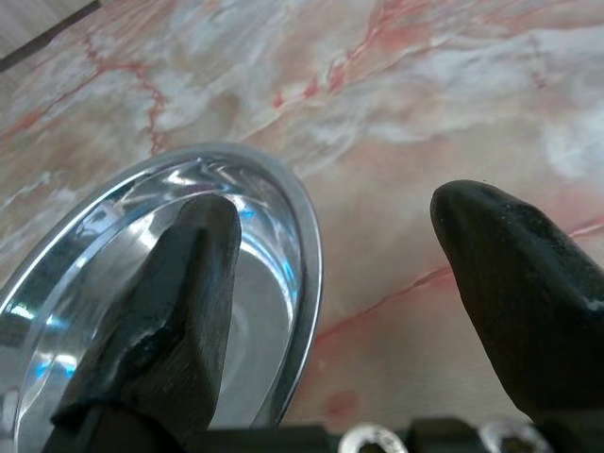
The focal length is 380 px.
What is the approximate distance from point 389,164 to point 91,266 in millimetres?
143

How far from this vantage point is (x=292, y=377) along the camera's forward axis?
0.097m

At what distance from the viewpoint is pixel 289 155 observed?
0.682 feet

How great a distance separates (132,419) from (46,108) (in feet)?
1.697

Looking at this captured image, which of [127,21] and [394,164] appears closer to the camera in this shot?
[394,164]

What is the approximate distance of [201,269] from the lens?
0.065m

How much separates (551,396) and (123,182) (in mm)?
165

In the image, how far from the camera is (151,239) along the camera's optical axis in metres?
0.173

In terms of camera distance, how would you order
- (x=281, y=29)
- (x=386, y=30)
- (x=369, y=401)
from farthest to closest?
(x=281, y=29)
(x=386, y=30)
(x=369, y=401)

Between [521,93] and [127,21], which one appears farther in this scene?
[127,21]

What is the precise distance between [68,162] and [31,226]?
0.073 m

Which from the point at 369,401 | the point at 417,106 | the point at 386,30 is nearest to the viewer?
the point at 369,401

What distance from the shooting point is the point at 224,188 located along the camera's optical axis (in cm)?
16.4

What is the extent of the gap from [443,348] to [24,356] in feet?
0.526

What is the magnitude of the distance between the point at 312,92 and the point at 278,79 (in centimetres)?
4.1

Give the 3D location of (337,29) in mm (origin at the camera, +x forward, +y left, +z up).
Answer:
(280, -27, 142)

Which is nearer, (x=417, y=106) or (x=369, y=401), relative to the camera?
(x=369, y=401)

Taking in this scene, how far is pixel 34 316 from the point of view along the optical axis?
160 millimetres

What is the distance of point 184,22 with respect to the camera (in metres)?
0.440

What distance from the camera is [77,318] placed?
164 mm

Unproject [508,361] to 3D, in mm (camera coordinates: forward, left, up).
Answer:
(71, -39, -26)

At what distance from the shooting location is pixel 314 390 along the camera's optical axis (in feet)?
0.396

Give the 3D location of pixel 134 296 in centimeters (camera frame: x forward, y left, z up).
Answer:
(6.1, 2.6, -1.2)
